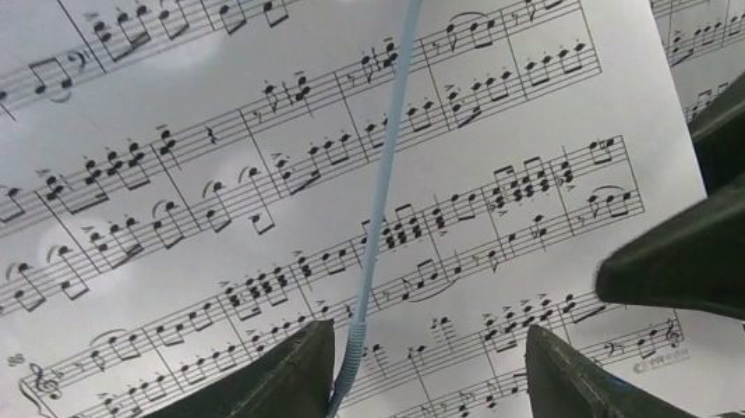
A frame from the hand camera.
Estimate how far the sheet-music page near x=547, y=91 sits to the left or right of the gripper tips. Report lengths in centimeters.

Right by 3.2 centimeters.

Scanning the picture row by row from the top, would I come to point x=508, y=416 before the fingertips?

No.

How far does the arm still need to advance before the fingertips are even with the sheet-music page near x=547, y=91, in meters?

0.051 meters.

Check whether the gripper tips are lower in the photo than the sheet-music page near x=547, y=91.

Yes.

